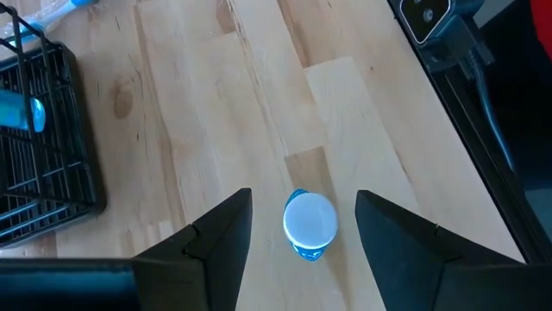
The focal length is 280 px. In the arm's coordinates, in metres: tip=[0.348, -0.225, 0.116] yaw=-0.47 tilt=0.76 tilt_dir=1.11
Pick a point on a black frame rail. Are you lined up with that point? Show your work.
Black frame rail: pixel (463, 96)
Going straight down, the gripper lands at: (302, 209)
Gap right in the image ~ 0.137 m
Gap up in the image ~ 0.106 m
Image right, in the arm's axes = (cos(yaw), sin(yaw)) = (cos(-0.47), sin(-0.47)) = (0.892, -0.453)
Image up, in the arm's axes = (-sin(yaw), cos(yaw)) = (0.453, 0.892)
Move = gap right * image right + gap up * image up = 0.137 * (0.892, -0.453) + 0.106 * (0.453, 0.892) = (0.170, 0.032) m
Goal = tip + move = (0.348, -0.225) + (0.170, 0.032) = (0.518, -0.193) m
Distance to move = sqrt(0.170**2 + 0.032**2) = 0.173 m
Lined up (within 0.02 m)? 0.173 >= 0.02, so no
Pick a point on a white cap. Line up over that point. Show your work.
White cap: pixel (311, 222)
Going straight down, the gripper lands at: (302, 209)
Gap right in the image ~ 0.004 m
Gap up in the image ~ -0.005 m
Image right, in the arm's axes = (cos(yaw), sin(yaw)) = (cos(-0.47), sin(-0.47)) = (0.892, -0.453)
Image up, in the arm's axes = (-sin(yaw), cos(yaw)) = (0.453, 0.892)
Move = gap right * image right + gap up * image up = 0.004 * (0.892, -0.453) + (-0.005) * (0.453, 0.892) = (0.001, -0.006) m
Goal = tip + move = (0.348, -0.225) + (0.001, -0.006) = (0.349, -0.231) m
Distance to move = sqrt(0.001**2 + (-0.006)**2) = 0.006 m
Lined up already (within 0.02 m)? 0.006 < 0.02, so yes
